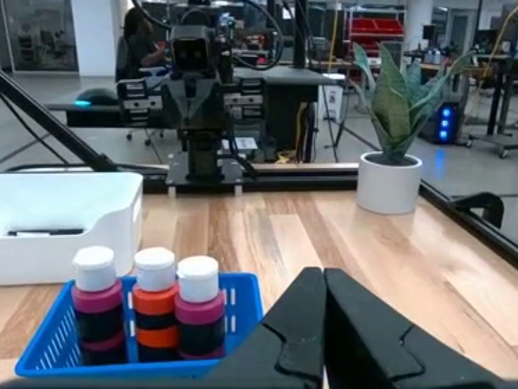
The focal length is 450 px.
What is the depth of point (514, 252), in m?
0.542
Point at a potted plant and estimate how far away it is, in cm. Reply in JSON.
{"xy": [402, 100], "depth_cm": 62.9}
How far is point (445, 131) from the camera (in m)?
4.461
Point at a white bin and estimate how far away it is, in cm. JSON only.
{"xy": [32, 200], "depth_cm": 55.7}
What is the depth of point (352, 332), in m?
0.076
